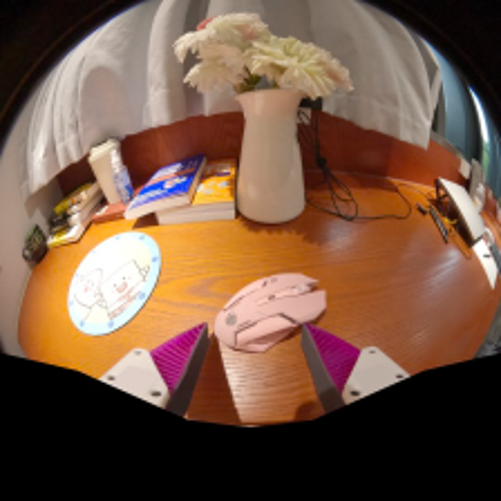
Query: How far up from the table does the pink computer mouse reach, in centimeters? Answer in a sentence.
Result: In this pose, the height of the pink computer mouse is 4.0 cm.
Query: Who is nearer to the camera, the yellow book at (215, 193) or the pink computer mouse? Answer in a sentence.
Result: Of the two, the yellow book at (215, 193) and the pink computer mouse, the one nearest the camera is the pink computer mouse.
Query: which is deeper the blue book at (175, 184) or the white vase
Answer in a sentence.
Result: Between the white vase and the blue book at (175, 184), the one that lies farther from the camera is the blue book.
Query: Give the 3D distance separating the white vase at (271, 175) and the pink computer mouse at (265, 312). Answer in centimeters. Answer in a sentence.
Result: The direct distance between the white vase at (271, 175) and the pink computer mouse at (265, 312) works out to 19.8 cm.
